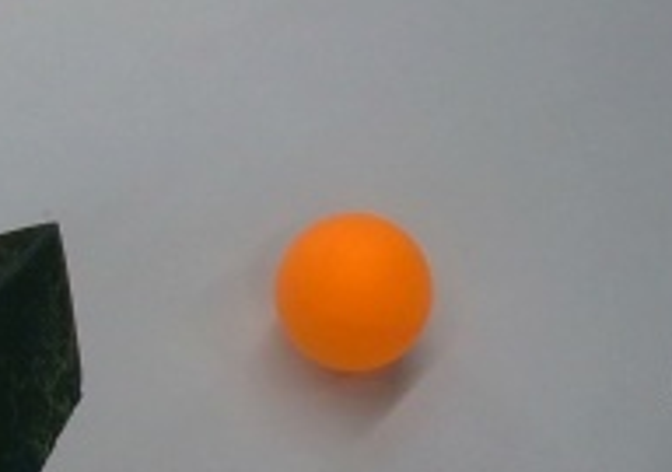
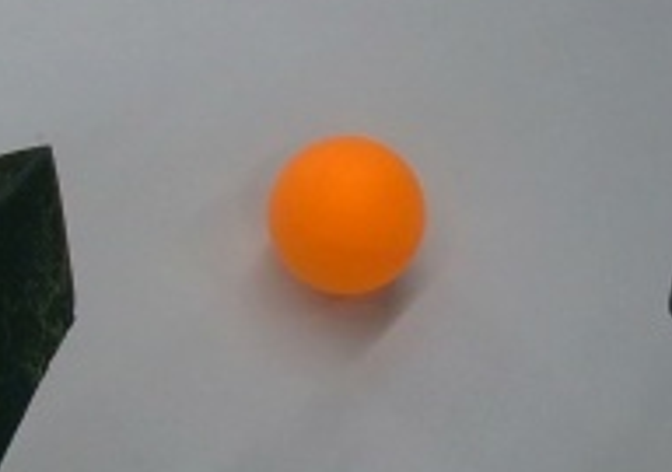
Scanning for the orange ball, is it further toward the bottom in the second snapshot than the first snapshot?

No.

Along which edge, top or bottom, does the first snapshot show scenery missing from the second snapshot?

Top.

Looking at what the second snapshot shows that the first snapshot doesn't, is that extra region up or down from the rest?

Down.

